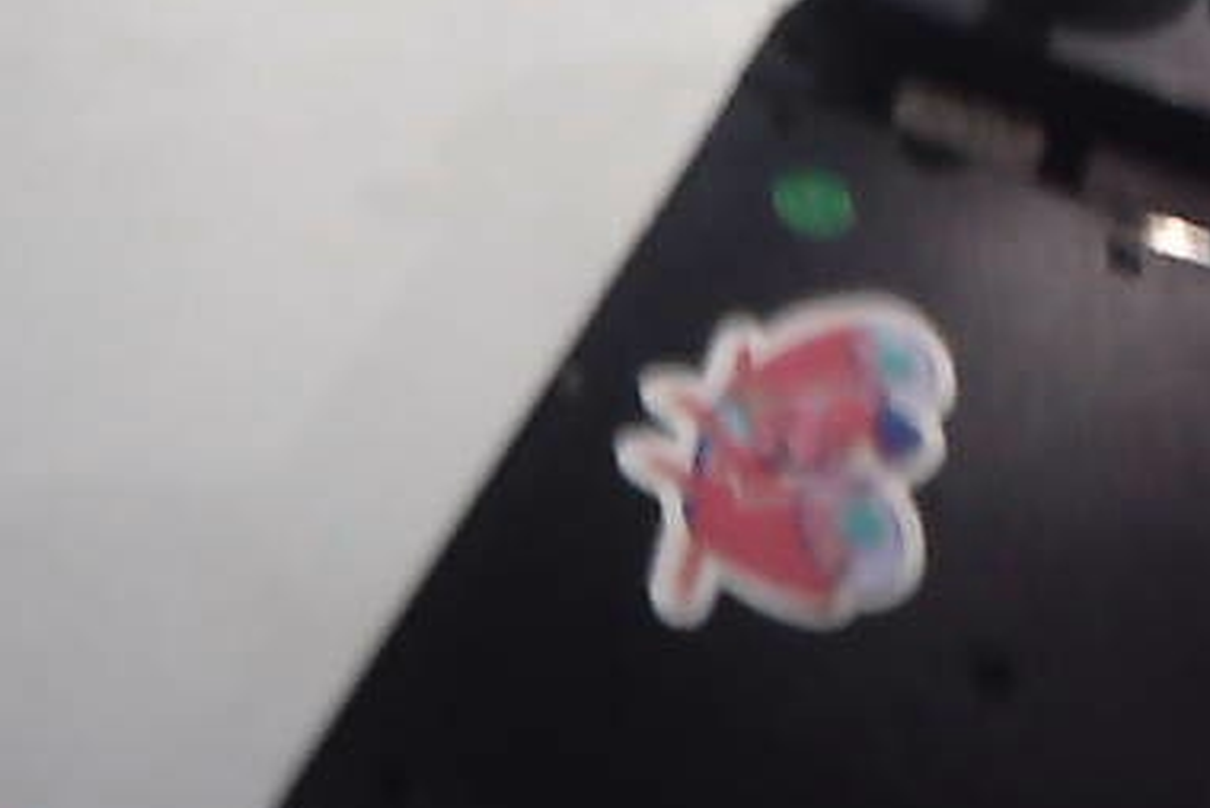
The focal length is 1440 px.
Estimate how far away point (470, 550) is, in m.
0.150
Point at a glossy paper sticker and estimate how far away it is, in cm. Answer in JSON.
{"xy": [786, 451], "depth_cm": 16.3}
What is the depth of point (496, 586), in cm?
14.8
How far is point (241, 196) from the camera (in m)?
0.206
